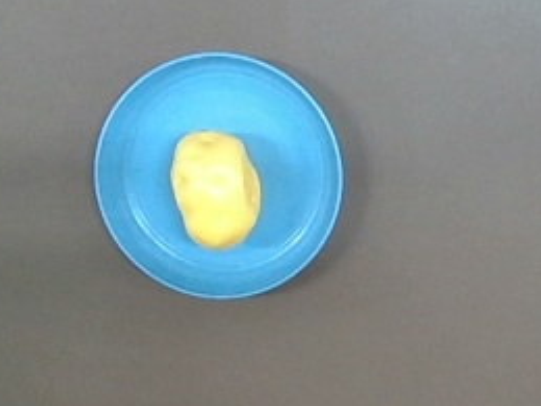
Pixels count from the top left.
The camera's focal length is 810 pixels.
For this image, determine the depth of pixel (146, 92). (Unit: inches) A rough figure will do. Answer: 26
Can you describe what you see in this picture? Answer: A lumpy yellow object that looks like a potato sits on a blue plate, which rests on a plain grey surface.
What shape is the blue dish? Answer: The blue dish is round.
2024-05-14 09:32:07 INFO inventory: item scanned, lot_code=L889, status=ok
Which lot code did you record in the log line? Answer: Lot code L889.
Please determine how far apart pixel (315, 207) and pixel (109, 323) are. (Unit: inches) A rough figure will do. Answer: 8
Estimate the real-world distance between the plate at (296, 230) and pixel (146, 92). (Unit: inches) A rough figure will do. Answer: 6
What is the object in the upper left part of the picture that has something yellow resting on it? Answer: It is a blue plate.
Has the plate at (296, 230) got more than 50 inches of space between it and the camera? Answer: no
